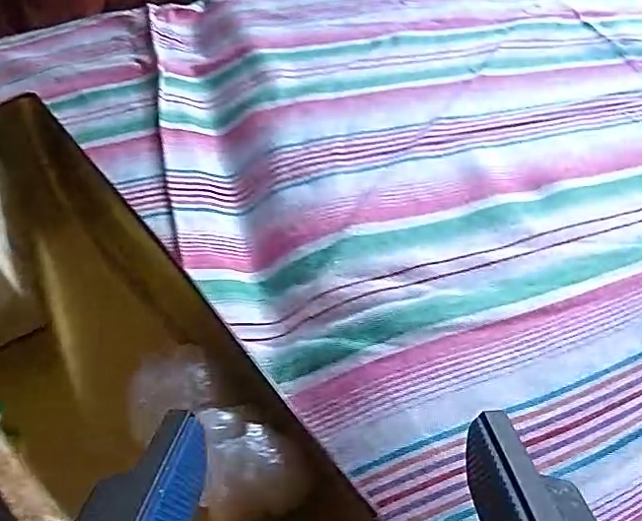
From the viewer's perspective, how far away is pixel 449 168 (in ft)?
1.03

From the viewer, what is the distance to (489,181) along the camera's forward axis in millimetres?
309

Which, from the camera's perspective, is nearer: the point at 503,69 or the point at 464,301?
the point at 464,301

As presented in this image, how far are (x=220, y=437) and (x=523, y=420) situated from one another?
0.12m

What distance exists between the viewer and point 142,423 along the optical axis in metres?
0.18

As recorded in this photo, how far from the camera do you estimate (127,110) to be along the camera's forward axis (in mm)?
353

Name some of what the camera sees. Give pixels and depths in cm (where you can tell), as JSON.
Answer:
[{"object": "gold tin", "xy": [191, 303], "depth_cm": 19.9}, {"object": "clear wad", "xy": [216, 422]}]

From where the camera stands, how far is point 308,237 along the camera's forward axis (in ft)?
0.92

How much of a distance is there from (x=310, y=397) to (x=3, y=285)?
0.13m

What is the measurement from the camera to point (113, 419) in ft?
0.72

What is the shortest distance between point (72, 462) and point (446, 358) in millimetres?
150

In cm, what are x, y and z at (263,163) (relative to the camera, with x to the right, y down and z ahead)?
(-3.1, -5.1, 32.0)

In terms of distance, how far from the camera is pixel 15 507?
16.7 cm

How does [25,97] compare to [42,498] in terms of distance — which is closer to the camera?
[42,498]

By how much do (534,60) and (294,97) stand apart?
18.2 cm

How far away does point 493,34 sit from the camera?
0.42m

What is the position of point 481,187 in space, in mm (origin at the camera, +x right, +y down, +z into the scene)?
(83, -38, 304)

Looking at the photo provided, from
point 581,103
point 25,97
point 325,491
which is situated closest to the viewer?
point 325,491
